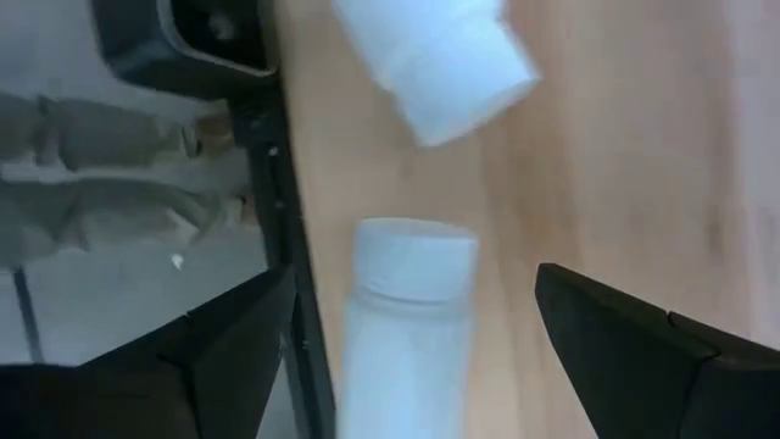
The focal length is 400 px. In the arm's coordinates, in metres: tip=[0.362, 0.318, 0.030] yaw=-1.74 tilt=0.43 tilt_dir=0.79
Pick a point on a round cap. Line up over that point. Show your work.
Round cap: pixel (416, 254)
Where the gripper would land: (435, 276)
Error right in the picture ≈ -0.005 m
Error up in the picture ≈ 0.007 m
Picture right, in the arm's axes = (cos(yaw), sin(yaw)) = (cos(-1.74), sin(-1.74)) = (-0.168, -0.986)
Picture up, in the arm's axes = (-sin(yaw), cos(yaw)) = (0.986, -0.168)
Move = error right × picture right + error up × picture up = -0.005 × (-0.168, -0.986) + 0.007 × (0.986, -0.168) = (0.008, 0.004) m
Target = tip + move = (0.362, 0.318) + (0.008, 0.004) = (0.370, 0.322) m
Distance to move = √(0.008² + 0.004²) = 0.009 m
Lined up before the move (within 0.02 m)? 0.009 < 0.02, so yes
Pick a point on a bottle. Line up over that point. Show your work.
Bottle: pixel (410, 315)
Where the gripper would land: (435, 276)
Error right in the picture ≈ -0.008 m
Error up in the picture ≈ -0.013 m
Picture right, in the arm's axes = (cos(yaw), sin(yaw)) = (cos(-1.74), sin(-1.74)) = (-0.168, -0.986)
Picture up, in the arm's axes = (-sin(yaw), cos(yaw)) = (0.986, -0.168)
Move = error right × picture right + error up × picture up = -0.008 × (-0.168, -0.986) + (-0.013) × (0.986, -0.168) = (-0.011, 0.010) m
Target = tip + move = (0.362, 0.318) + (-0.011, 0.010) = (0.351, 0.328) m
Distance to move = √((-0.011)² + 0.010²) = 0.015 m
Lined up before the move (within 0.02 m)? 0.015 < 0.02, so yes
